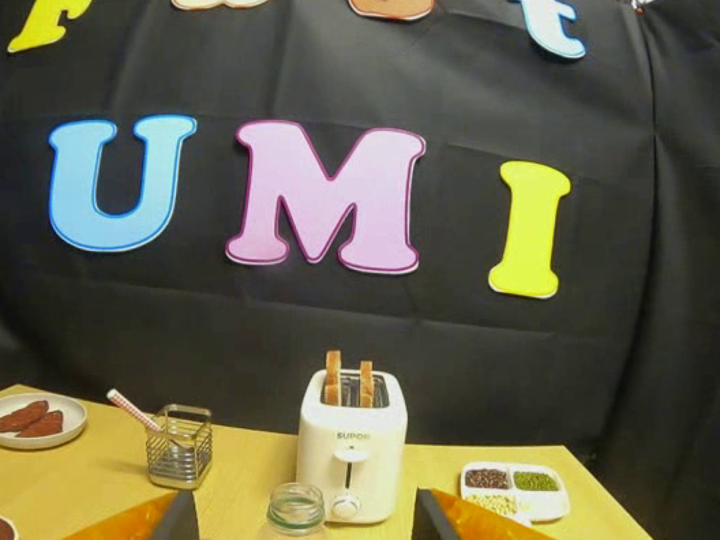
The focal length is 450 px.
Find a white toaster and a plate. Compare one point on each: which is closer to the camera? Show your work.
White toaster: at (351, 437), depth ≈ 45.4 cm
Plate: at (11, 402), depth ≈ 68.1 cm
Depths: 45.4 < 68.1
Closer: white toaster
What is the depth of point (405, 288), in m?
0.784
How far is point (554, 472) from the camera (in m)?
0.559
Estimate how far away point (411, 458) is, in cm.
68.3
